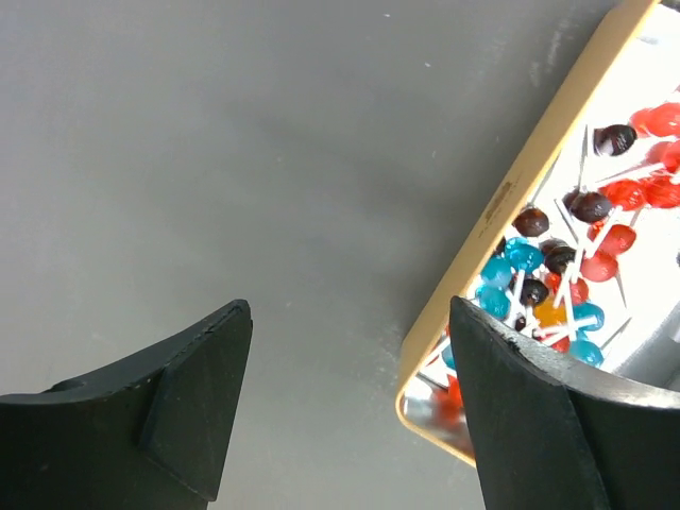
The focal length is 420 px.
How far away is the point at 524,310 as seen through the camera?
18.9 centimetres

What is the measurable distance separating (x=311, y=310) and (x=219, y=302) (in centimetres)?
5.3

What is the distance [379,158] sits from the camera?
0.197 meters

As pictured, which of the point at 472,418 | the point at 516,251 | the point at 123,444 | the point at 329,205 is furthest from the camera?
the point at 329,205

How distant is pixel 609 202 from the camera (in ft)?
0.584

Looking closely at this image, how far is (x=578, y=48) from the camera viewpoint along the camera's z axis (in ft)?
0.564

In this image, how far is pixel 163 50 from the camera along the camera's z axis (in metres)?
0.203

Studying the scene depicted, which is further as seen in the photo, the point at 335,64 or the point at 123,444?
the point at 335,64

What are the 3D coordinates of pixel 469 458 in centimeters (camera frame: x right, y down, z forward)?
(5.1, 8.4, 17.0)

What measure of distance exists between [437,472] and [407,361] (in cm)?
8.6

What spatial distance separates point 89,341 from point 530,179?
0.856 ft

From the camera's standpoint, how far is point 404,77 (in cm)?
18.7

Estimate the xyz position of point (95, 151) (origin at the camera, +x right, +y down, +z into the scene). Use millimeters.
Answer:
(-136, -57, 223)

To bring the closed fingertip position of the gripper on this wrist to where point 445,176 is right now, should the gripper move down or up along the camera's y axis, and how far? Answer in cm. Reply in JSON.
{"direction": "up", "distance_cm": 5.6}

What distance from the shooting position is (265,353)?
0.765 ft

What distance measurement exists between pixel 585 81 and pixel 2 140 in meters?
0.292

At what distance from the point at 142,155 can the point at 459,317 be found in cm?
18.2

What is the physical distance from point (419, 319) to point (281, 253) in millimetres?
78

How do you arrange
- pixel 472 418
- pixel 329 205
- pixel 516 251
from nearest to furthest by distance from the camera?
pixel 472 418, pixel 516 251, pixel 329 205

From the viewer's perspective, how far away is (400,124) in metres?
0.192

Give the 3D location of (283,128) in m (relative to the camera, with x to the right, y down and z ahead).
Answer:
(-0.030, -0.062, 0.202)

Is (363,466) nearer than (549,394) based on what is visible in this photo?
No

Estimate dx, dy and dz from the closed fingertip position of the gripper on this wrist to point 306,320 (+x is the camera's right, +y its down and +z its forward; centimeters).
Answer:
(-2.2, 1.6, 7.5)

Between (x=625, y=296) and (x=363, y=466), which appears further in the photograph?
(x=363, y=466)

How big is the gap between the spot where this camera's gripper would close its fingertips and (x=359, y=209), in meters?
0.070

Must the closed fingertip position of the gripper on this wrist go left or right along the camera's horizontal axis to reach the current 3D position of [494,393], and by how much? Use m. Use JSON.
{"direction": "right", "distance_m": 0.036}

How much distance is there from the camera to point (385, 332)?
21.7cm
